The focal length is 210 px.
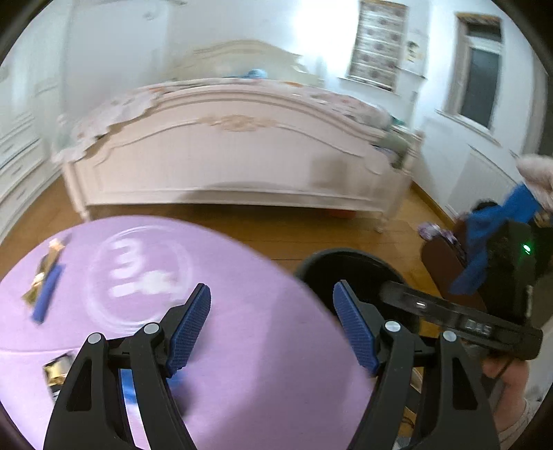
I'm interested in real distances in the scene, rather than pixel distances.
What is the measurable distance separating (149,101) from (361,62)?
262.3cm

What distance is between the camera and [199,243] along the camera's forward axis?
0.26 m

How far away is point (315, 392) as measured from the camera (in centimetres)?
14.1

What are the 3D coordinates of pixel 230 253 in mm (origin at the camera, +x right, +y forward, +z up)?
(-49, 251, -26)

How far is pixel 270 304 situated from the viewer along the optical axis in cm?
20.6

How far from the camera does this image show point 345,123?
79.6cm

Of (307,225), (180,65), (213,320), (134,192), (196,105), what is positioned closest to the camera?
(213,320)

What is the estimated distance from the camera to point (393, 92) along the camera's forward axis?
6.003 feet

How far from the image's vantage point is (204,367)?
15.0 centimetres

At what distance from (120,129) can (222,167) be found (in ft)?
1.70

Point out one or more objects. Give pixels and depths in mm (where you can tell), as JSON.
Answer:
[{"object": "trash bin", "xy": [349, 258], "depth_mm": 445}, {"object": "gold scrap", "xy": [57, 369]}, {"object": "purple cloth", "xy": [242, 346], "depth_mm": 171}]

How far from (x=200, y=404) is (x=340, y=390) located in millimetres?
119

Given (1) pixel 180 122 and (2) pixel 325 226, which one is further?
(2) pixel 325 226

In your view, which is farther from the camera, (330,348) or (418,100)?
(418,100)

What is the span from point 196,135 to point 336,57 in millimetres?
2566

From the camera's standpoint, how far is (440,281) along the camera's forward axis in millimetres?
895

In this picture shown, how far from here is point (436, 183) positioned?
62.23 inches

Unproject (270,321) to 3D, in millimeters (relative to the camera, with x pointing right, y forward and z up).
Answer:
(-1, 193, -85)
